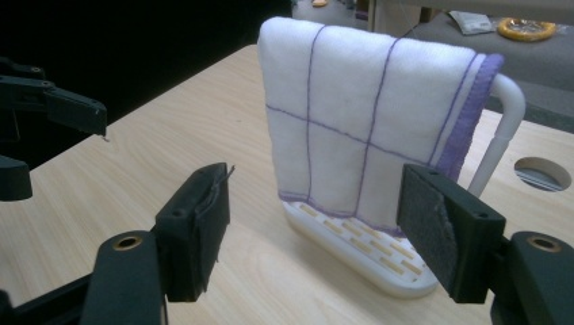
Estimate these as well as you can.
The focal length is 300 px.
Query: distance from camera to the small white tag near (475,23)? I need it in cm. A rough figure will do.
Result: 173 centimetres
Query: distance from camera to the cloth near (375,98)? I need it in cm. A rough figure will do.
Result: 16 centimetres
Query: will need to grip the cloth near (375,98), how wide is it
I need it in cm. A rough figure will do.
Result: 13 centimetres
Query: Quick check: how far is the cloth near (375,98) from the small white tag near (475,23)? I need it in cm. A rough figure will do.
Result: 206 centimetres
